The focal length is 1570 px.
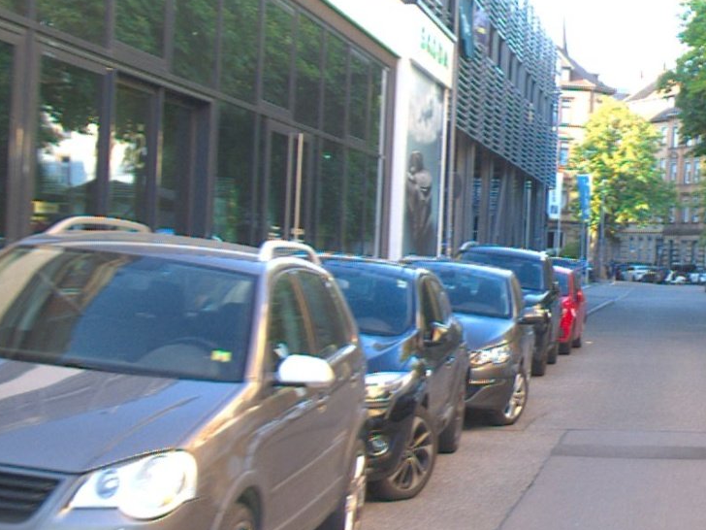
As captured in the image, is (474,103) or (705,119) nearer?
(474,103)

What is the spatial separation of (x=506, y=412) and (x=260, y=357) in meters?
9.03

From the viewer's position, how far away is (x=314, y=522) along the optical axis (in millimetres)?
7097

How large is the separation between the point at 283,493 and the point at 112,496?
107 centimetres

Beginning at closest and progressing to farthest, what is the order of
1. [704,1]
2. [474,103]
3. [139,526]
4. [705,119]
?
1. [139,526]
2. [704,1]
3. [474,103]
4. [705,119]

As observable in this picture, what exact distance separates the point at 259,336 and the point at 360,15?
18901 mm

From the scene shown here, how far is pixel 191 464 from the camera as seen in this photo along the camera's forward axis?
5.62m

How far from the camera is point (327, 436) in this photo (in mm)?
7163

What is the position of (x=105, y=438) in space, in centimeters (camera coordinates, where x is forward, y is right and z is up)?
(565, -85, -57)

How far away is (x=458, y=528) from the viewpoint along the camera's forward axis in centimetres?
935

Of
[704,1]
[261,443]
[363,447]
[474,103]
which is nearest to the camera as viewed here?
[261,443]

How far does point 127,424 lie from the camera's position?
561 cm

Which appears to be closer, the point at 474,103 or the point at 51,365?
the point at 51,365

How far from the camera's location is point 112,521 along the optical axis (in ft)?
17.6

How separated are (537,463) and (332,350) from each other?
4.87 m

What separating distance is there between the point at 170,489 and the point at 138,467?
0.16 m

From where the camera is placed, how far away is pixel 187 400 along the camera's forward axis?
19.7 ft

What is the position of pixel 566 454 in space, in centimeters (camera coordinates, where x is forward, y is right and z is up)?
(1298, 177, -151)

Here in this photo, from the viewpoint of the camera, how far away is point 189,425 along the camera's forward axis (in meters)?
5.78

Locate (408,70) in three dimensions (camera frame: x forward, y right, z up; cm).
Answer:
(2902, 102, 342)

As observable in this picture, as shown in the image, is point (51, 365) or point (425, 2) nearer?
point (51, 365)

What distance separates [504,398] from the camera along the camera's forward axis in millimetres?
14988

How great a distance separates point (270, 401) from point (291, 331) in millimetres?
685
